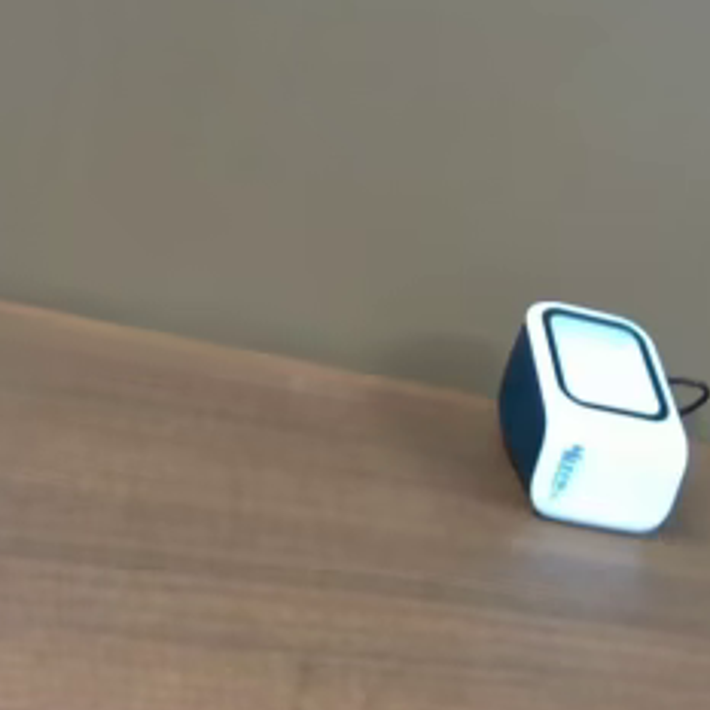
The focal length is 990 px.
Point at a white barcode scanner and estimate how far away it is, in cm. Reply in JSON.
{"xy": [592, 425], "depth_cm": 54.3}
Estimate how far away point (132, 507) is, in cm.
45.8
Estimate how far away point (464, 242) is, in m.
0.652
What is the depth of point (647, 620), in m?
0.494
